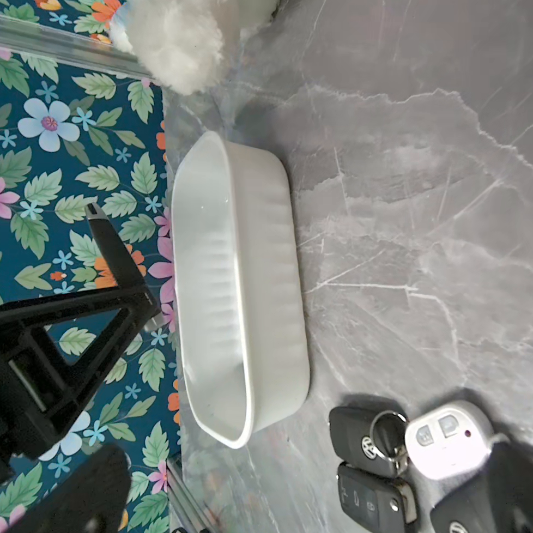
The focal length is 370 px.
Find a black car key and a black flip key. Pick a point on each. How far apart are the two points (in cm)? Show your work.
Black car key: at (379, 503), depth ~ 22.5 cm
Black flip key: at (462, 517), depth ~ 18.0 cm
Gap in the image plane ~ 3.7 cm
Depth gap = 22.5 - 18.0 = 4.5 cm
Straight-line distance = sqrt(gap in the image plane**2 + depth gap**2) = sqrt(3.7**2 + 4.5**2) = 5.8 cm
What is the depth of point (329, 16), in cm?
27.2
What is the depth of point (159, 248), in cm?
73.1
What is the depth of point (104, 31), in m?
0.629
